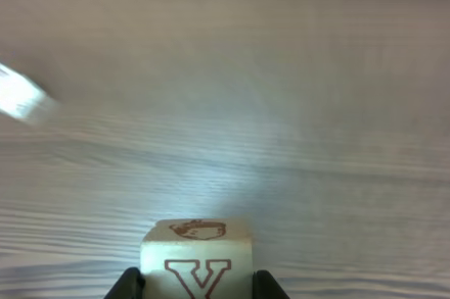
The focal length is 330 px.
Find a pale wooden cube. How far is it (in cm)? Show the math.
Location: (196, 250)
Endpoints: (146, 282), (251, 282)
Apparent size = 251 - 146 = 105 px
Real size: about 2.7 cm
Distance = focal length * real size / apparent size = 330 * 2.7 / 105 = 8.5 cm
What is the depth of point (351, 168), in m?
0.277
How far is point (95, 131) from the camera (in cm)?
29.0
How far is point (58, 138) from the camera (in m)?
0.291
